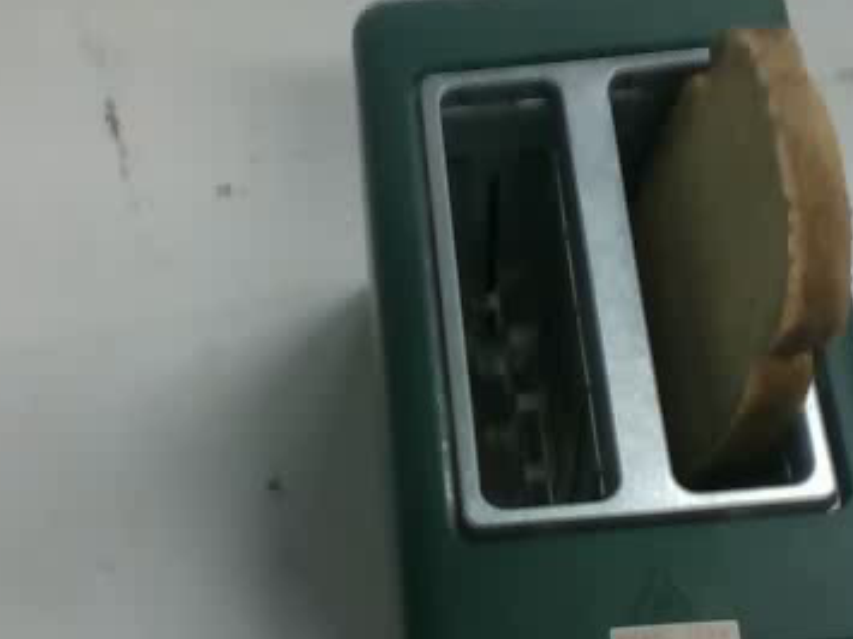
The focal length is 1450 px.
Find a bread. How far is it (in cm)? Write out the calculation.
Pixel: (741, 200)
Opposite edges: (715, 47), (776, 453)
Size in pixels = √((776 − 715)² + (453 − 47)²) = 411 px
Physical size ≈ 10.5 cm
Depth = focal length × physical size ÷ size in pixels = 1450 × 10.5 ÷ 411 = 37.0 cm
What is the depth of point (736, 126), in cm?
35.8
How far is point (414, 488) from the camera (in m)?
0.366
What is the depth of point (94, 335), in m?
0.568
